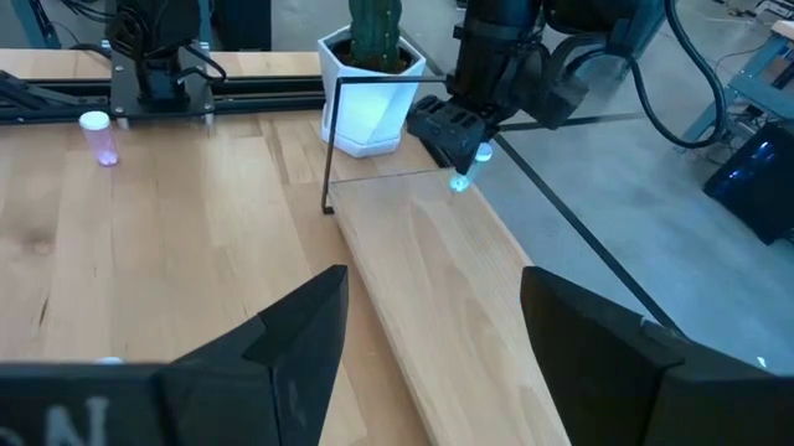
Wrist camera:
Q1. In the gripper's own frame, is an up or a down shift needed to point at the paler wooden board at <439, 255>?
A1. Down.

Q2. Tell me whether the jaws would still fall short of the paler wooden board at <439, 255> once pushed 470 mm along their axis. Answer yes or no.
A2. No.

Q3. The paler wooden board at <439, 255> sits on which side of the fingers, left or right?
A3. Right.

